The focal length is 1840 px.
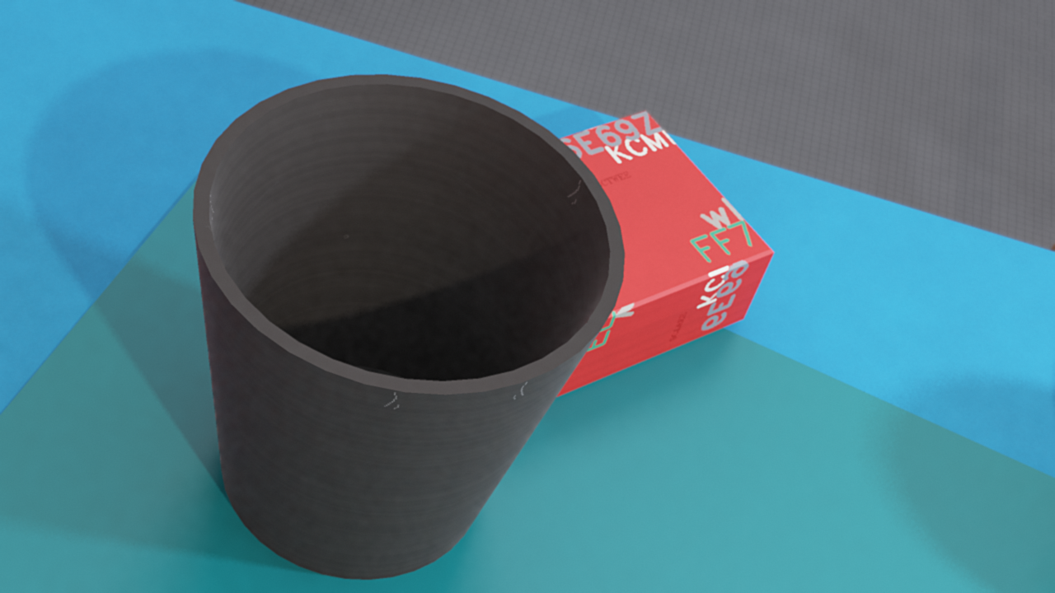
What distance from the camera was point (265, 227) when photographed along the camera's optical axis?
37.8cm

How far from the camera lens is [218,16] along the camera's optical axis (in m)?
0.50

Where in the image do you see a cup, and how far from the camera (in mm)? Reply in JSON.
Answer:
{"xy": [396, 286], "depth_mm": 406}

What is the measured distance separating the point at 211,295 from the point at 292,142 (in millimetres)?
48

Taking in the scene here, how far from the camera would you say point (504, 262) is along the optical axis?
39.0 centimetres

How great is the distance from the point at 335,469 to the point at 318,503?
0.02 meters

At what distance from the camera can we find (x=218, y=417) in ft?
1.22

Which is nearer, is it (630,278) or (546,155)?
(546,155)

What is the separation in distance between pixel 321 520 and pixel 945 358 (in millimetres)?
183

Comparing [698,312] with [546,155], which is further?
[698,312]

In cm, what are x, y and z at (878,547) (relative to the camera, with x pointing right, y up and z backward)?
(8.1, -5.8, -42.3)

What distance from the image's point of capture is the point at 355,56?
0.50m

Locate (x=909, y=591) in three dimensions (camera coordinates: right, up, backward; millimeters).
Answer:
(87, -67, -417)

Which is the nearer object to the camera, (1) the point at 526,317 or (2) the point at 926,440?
(1) the point at 526,317

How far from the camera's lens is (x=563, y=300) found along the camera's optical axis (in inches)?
14.71

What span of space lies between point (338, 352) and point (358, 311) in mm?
12

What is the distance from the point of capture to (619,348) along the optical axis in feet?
1.42

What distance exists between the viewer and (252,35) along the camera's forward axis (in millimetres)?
494
